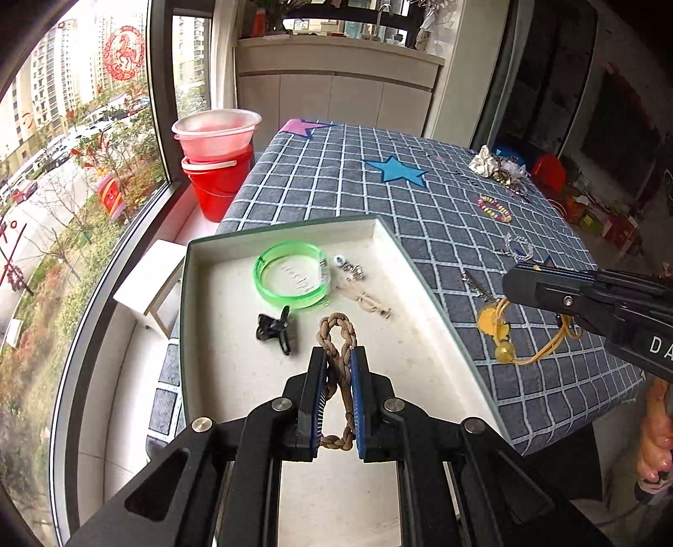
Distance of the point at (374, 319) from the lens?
9.2 in.
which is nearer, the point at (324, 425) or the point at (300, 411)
The point at (300, 411).
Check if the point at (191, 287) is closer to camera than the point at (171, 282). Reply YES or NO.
YES.
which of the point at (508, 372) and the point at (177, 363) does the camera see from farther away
The point at (508, 372).
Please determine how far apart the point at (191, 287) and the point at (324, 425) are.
6.6 in.
